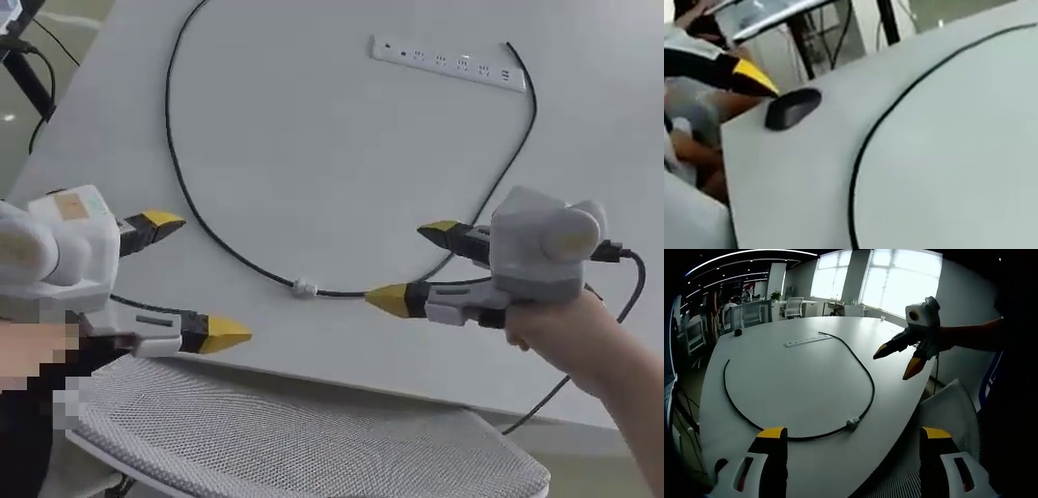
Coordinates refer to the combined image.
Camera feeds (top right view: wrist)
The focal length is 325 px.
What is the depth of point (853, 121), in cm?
44.6
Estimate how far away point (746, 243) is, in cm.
31.3
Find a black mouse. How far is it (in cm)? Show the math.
Location: (792, 106)
Endpoints: (765, 124), (819, 91)
Apparent span = √((819 - 765)² + (124 - 91)²) = 63 px
Physical span ≈ 9.6 cm
Distance = focal length · physical span / apparent span = 325 · 9.6 / 63 = 49.5 cm
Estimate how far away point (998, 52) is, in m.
0.520
